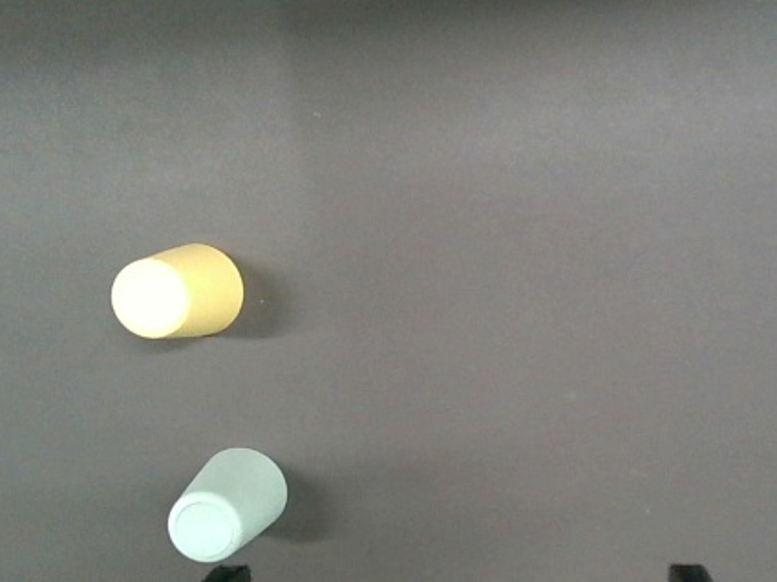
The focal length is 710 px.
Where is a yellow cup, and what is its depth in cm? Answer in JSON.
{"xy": [185, 291], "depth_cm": 50.7}
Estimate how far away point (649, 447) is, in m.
0.608
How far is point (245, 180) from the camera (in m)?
0.573
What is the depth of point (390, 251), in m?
0.582
